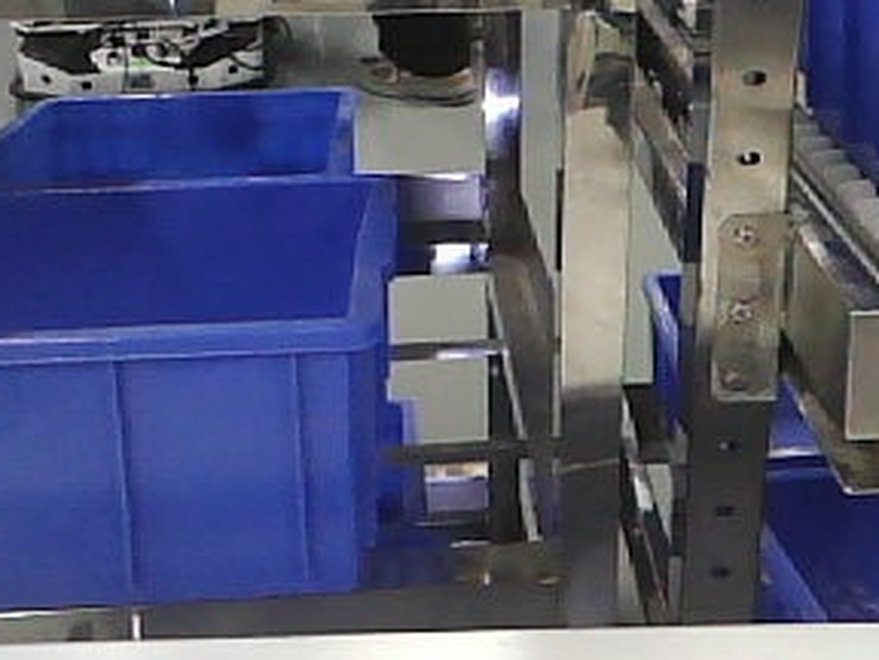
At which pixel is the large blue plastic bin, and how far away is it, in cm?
(10, 395), 85.0 cm
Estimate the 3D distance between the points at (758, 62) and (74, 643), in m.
0.475
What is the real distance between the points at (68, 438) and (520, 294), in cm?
66.5
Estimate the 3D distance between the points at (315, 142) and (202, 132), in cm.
11.7
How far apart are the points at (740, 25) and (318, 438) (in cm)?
33.6
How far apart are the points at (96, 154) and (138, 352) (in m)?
0.799
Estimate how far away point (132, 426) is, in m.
0.855
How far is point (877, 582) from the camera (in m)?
1.399
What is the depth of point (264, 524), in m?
0.877
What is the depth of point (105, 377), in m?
0.852
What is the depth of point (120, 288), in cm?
116.6
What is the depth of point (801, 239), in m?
0.861
